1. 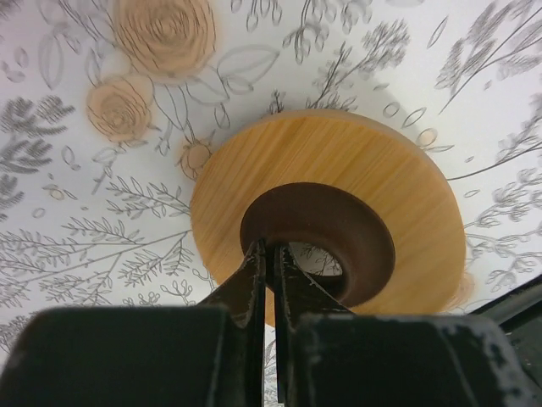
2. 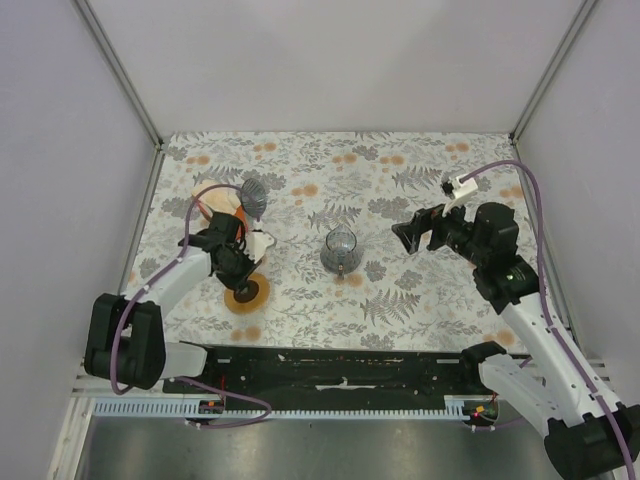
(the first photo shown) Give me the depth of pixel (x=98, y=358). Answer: 1.2 inches.
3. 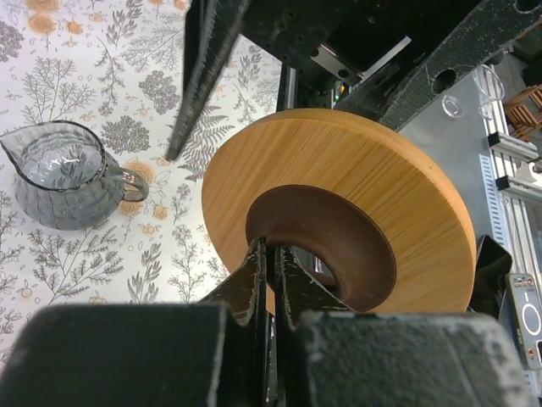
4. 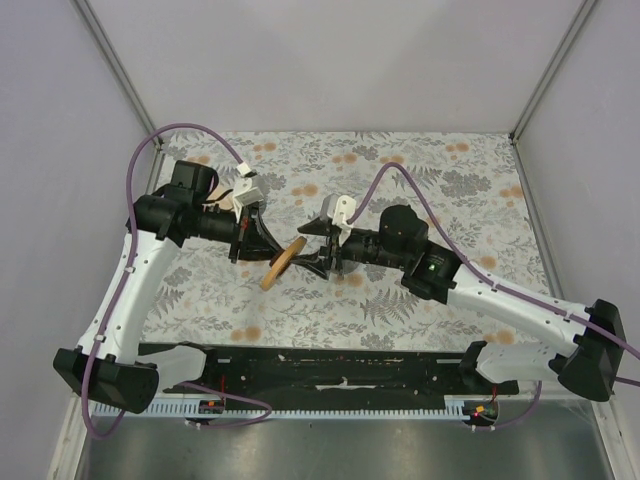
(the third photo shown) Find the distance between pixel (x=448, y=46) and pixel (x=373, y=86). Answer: 1.3 inches.
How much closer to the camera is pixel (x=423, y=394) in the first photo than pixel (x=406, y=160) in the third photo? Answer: 3.0 inches.
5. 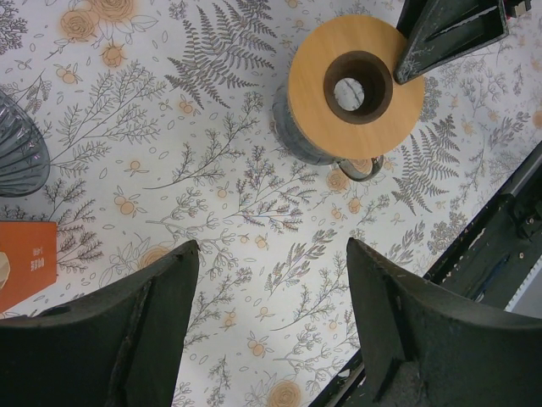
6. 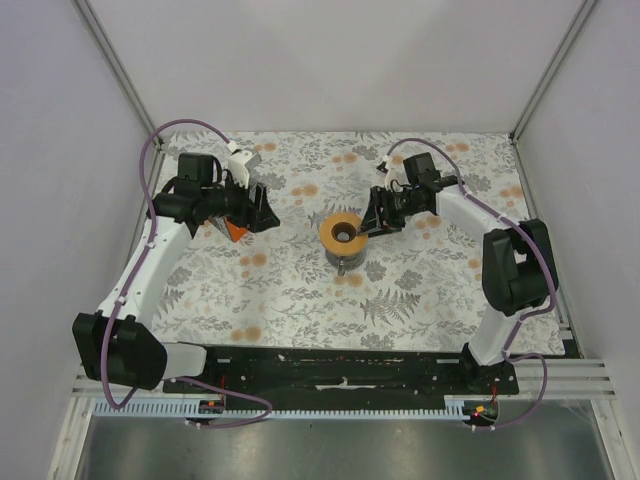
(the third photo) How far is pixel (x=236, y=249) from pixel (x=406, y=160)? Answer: 3.5 inches.
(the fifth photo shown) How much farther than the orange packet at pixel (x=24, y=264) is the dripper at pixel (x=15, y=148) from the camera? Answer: 2.8 inches.
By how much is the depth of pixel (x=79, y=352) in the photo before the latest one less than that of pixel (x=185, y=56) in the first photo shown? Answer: 2.9 inches.
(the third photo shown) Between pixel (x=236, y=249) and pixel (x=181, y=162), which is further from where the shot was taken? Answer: Pixel (x=181, y=162).
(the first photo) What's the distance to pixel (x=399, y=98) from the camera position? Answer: 5.6 inches.
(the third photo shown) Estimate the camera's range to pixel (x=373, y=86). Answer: 5.7 inches.
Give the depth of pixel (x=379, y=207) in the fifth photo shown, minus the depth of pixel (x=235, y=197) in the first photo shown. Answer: 11.0 inches.
